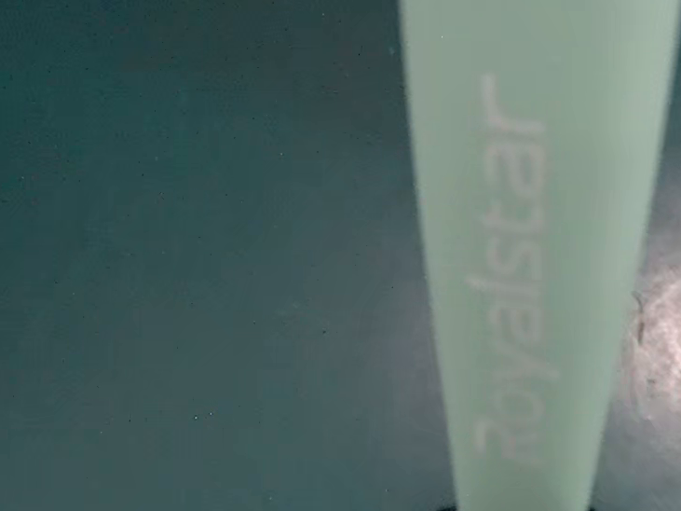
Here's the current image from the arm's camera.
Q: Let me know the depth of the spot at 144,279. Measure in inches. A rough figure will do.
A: Approximately 7 inches.
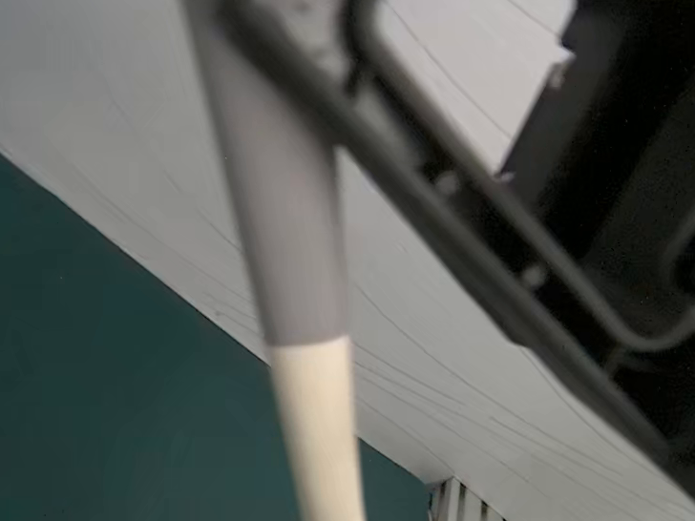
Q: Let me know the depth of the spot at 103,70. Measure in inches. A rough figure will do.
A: Approximately 20 inches.
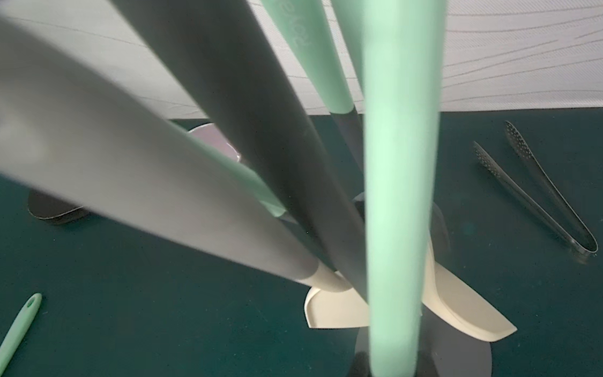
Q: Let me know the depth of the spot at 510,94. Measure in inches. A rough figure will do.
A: Approximately 18 inches.
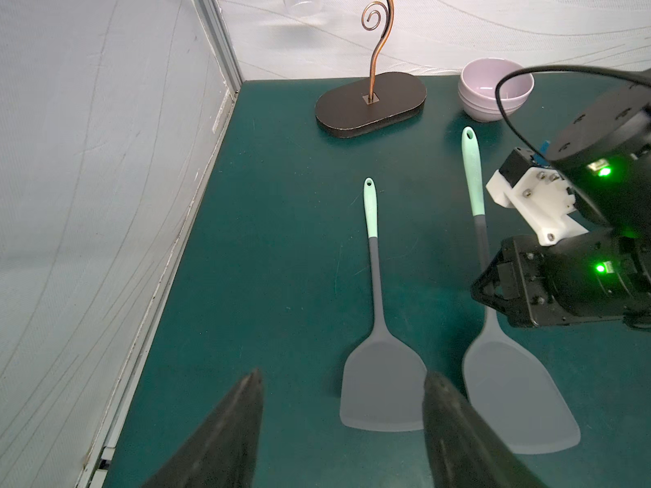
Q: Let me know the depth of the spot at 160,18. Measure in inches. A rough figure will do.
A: Approximately 16 inches.
